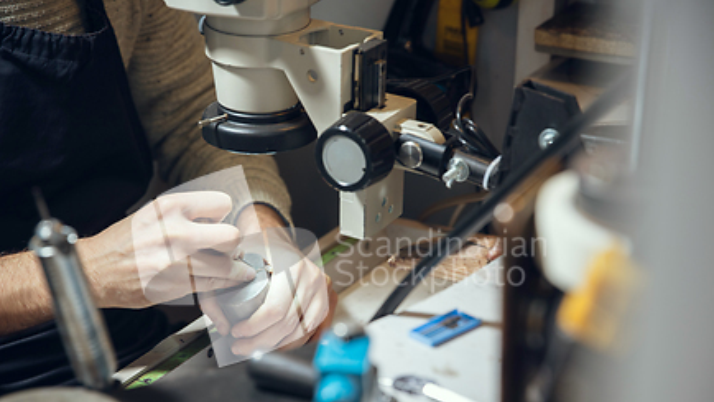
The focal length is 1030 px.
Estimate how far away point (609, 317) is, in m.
0.715
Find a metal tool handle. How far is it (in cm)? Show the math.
Location: (74, 305)
Opposite edges: (46, 219), (102, 387)
Span in the image = sqrt((102 - 46)^2 + (387 - 219)^2) = 177 px
True span ≈ 13.0 cm
Distance = focal length * true span / span in the image = 1030 * 13.0 / 177 = 75.6 cm
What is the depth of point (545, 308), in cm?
75.4
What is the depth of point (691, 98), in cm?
71.0
